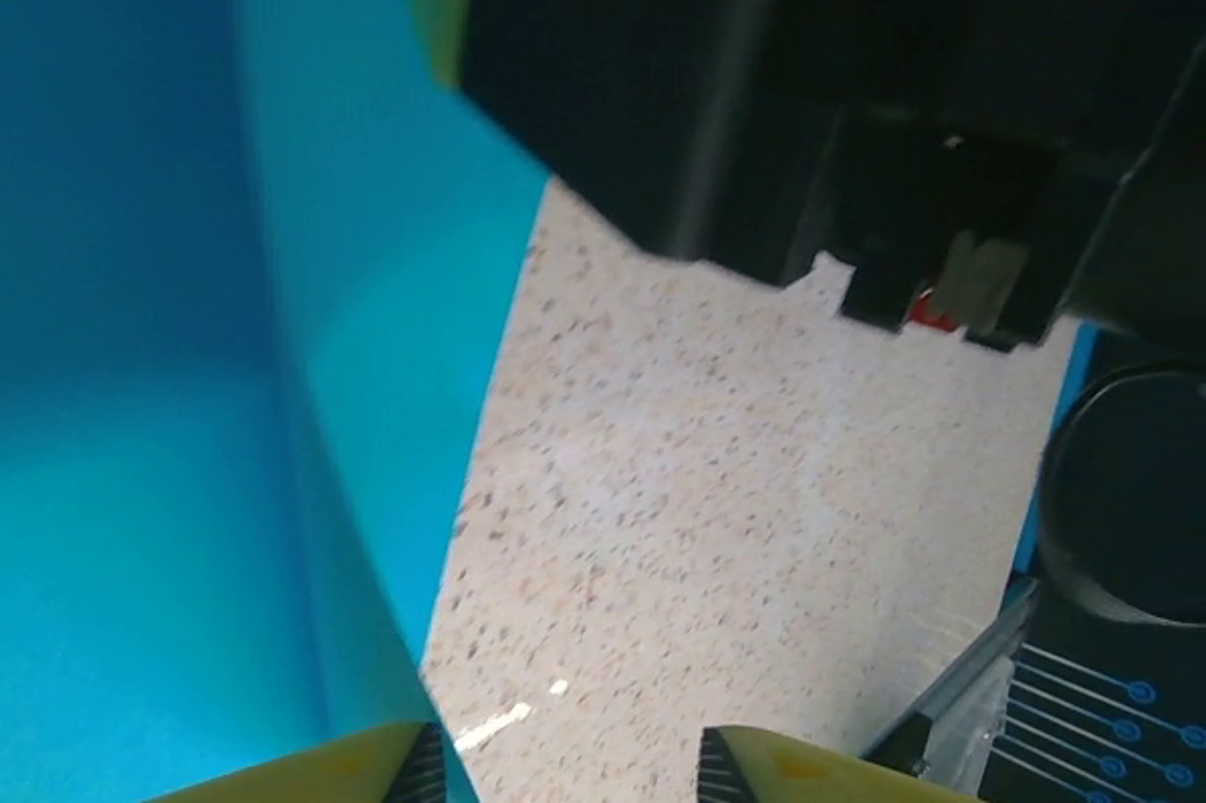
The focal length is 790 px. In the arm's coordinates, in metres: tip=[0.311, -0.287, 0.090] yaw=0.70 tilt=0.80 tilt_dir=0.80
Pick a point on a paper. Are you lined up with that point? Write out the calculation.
Paper: pixel (117, 493)
Going straight down, the gripper lands at: (267, 536)
Error right in the image ≈ -0.022 m
Error up in the image ≈ 0.016 m
Image right, in the arm's axes = (cos(yaw), sin(yaw)) = (cos(0.70), sin(0.70)) = (0.765, 0.644)
Image up, in the arm's axes = (-sin(yaw), cos(yaw)) = (-0.644, 0.765)
Move = error right × image right + error up × image up = -0.022 × (0.765, 0.644) + 0.016 × (-0.644, 0.765) = (-0.027, -0.002) m
New position = tip + move = (0.311, -0.287) + (-0.027, -0.002) = (0.284, -0.289) m
Distance to move = √((-0.027)² + (-0.002)²) = 0.027 m
Lined up (within 0.02 m)? 0.027 ≥ 0.02, so no
